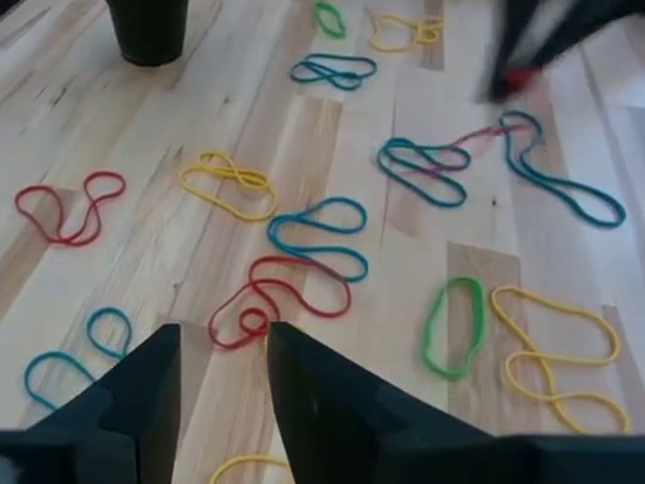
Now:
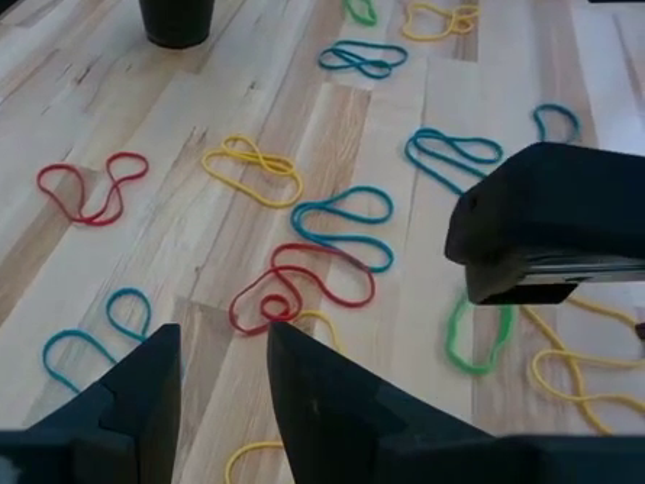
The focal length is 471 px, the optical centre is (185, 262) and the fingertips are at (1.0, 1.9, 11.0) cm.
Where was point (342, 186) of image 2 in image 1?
[317, 197]
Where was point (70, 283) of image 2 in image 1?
[50, 304]
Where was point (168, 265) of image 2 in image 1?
[147, 283]
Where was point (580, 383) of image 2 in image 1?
[551, 383]
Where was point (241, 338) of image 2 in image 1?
[221, 352]
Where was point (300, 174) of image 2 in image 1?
[275, 187]
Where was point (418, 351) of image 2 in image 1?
[394, 358]
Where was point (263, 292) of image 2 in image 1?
[242, 306]
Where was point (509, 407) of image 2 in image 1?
[484, 409]
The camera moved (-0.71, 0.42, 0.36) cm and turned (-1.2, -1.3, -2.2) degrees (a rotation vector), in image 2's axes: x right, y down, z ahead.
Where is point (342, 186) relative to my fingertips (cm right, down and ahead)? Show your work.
In image 1: (317, 197)
Lens distortion: small, but the point shifts too little to triangulate reliably
Depth ≈ 34.6 cm
Right of the camera = (x - centre x) * depth / focal length = (342 - 185) * 34.6 / 471 = 11.5 cm
Down from the camera = (y - centre y) * depth / focal length = (186 - 262) * 34.6 / 471 = -5.6 cm
Offset = (right, down, depth) - fingertips = (11.5, -5.6, 34.6) - (1.0, 1.9, 11.0) = (10.5, -7.5, 23.6) cm
Between the fingers? no
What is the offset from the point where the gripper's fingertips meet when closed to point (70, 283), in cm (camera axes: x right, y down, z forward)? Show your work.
In image 1: (50, 304)
Lens distortion: small
With the camera's turn undone = (50, 304) rotated by (1.2, 1.3, 2.2) degrees = (60, 289)
Shift in x = 60 - 70 = -10 px
Pixels from centre = 60 - 185 = -125 px
Depth = (focal length * move right - pixels from centre * move ahead) / shift = (471 * (-0.71) - (-125) * 0.36) / (-10) = (-334.41 - (-45)) / (-10) = -289.41 / (-10) = 28.9 cm
Right of the camera = (x - centre x) * depth / focal length = (70 - 185) * 28.9 / 471 = -7.1 cm
Down from the camera = (y - centre y) * depth / focal length = (283 - 262) * 28.9 / 471 = 1.3 cm
Offset = (right, down, depth) - fingertips = (-7.1, 1.3, 28.9) - (1.0, 1.9, 11.0) = (-8.1, -0.6, 17.9) cm
Between the fingers? no
